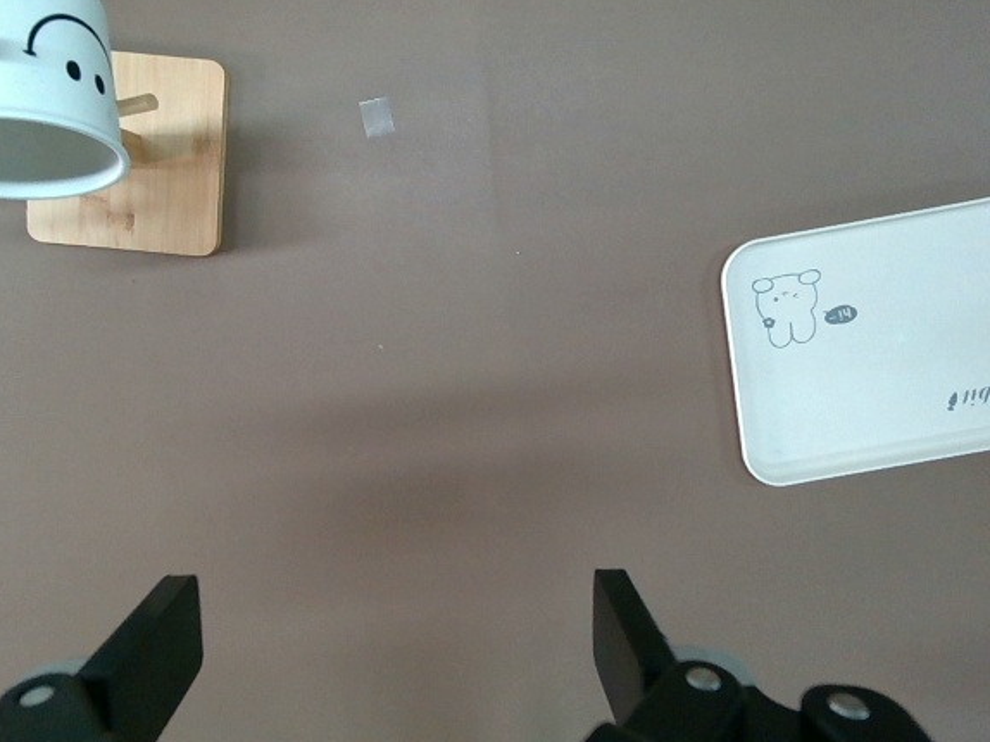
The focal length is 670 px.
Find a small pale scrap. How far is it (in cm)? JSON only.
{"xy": [375, 111], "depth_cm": 55.5}
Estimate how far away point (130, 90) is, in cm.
54.6
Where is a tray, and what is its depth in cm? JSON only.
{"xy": [858, 323], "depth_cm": 57.4}
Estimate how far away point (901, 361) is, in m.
0.578
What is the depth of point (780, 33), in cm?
54.6
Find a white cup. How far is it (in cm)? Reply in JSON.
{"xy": [11, 116], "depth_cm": 27.1}
